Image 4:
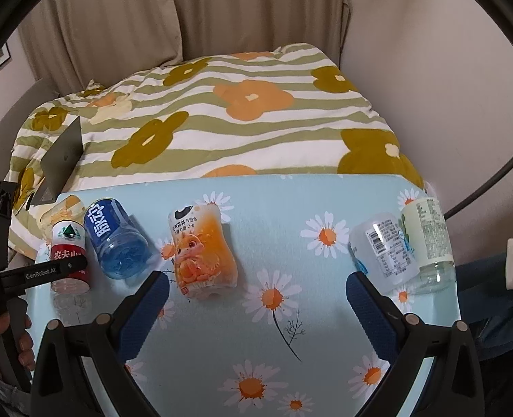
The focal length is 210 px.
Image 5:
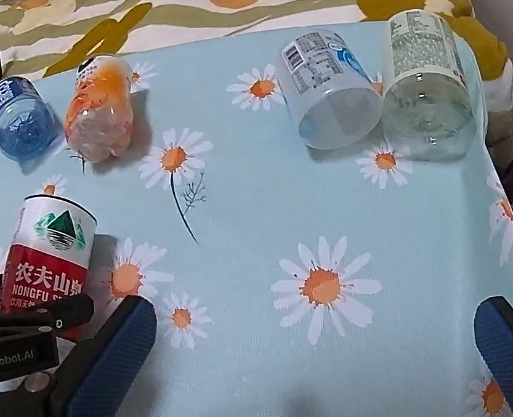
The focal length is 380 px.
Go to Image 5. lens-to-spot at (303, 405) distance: 7.5 in
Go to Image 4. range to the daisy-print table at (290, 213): 10.2 in
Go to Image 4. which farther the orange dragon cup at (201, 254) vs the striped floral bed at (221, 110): the striped floral bed
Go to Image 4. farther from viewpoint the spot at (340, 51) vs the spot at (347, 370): the spot at (340, 51)
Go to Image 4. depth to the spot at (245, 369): 6.6 in
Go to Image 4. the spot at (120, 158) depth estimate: 23.6 in
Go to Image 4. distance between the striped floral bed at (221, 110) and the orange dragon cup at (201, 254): 23.6 in
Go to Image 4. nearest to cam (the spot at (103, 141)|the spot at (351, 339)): the spot at (351, 339)
